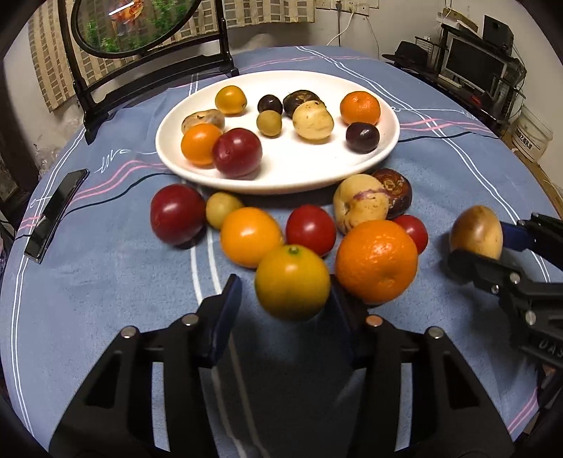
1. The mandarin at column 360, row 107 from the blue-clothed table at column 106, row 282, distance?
11.0 inches
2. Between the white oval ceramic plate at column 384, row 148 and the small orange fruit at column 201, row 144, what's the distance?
5.8 inches
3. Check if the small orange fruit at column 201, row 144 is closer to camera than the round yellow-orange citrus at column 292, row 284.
no
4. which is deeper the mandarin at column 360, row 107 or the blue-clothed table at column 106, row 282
the mandarin
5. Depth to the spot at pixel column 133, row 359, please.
2.0 inches
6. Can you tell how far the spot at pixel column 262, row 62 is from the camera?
15.7 inches
